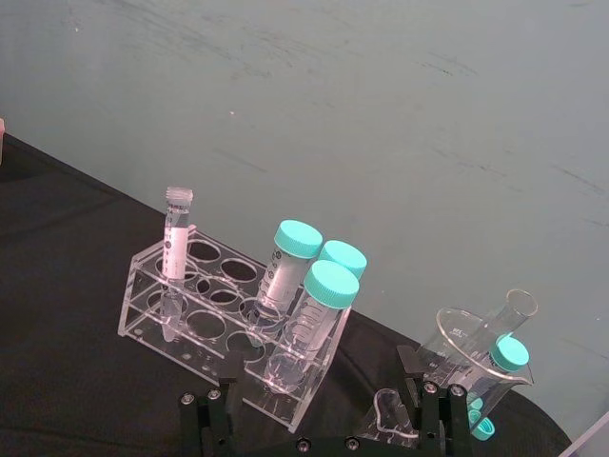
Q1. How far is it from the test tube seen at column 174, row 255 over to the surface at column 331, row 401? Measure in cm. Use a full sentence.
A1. The test tube seen at column 174, row 255 and the surface at column 331, row 401 sit about 18.2 cm from each other.

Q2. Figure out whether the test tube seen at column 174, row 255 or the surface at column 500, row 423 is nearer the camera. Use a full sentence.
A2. Between the surface at column 500, row 423 and the test tube seen at column 174, row 255, the one more in the foreground is the test tube seen at column 174, row 255.

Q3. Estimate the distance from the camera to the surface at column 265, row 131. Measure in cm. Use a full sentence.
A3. The estimated depth of the surface at column 265, row 131 from the camera is 76.1 cm.

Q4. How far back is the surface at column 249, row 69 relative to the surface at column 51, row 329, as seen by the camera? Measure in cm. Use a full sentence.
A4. Measured from the camera, the surface at column 249, row 69 sits behind the surface at column 51, row 329 by 43.3 cm.

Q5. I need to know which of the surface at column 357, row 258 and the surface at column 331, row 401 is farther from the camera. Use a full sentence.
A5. For the surface at column 357, row 258 versus the surface at column 331, row 401, the deeper object is the surface at column 331, row 401.

